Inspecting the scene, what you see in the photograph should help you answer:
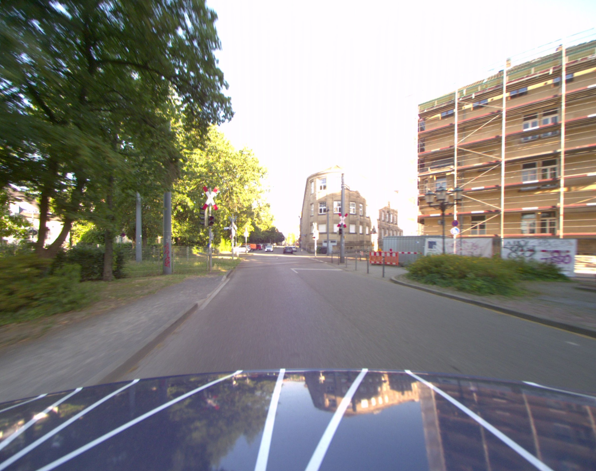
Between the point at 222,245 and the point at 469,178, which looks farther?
the point at 222,245

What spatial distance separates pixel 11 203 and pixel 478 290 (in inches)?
502

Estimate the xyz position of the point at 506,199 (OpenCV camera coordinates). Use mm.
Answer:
(17336, -2975, 21799)

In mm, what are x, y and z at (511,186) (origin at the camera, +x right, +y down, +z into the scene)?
(16689, -3797, 20487)

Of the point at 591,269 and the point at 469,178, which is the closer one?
the point at 591,269

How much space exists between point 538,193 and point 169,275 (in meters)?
27.2

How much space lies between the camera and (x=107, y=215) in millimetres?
6342

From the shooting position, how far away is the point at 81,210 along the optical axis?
472cm

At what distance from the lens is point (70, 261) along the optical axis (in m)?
8.33

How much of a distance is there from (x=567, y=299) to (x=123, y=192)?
45.5ft

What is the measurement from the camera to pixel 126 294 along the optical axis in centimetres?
682

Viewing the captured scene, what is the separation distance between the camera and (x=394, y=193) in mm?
66294

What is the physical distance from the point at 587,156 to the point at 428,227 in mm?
11014

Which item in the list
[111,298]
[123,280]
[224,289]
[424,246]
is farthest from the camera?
[424,246]

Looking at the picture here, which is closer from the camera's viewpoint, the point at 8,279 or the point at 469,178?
the point at 8,279

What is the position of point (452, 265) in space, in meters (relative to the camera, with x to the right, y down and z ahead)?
(5.59, 1.12, 9.24)

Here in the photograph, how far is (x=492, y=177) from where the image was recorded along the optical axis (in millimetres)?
22436

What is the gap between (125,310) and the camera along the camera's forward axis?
542 centimetres

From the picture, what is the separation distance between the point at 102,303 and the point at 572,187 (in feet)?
95.8

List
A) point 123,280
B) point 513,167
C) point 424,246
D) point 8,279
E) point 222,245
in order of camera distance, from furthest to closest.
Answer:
point 222,245 > point 513,167 > point 424,246 > point 123,280 > point 8,279

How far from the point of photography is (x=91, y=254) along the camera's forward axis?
8804 millimetres

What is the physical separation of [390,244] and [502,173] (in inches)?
487

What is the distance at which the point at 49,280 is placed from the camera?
4.23 metres
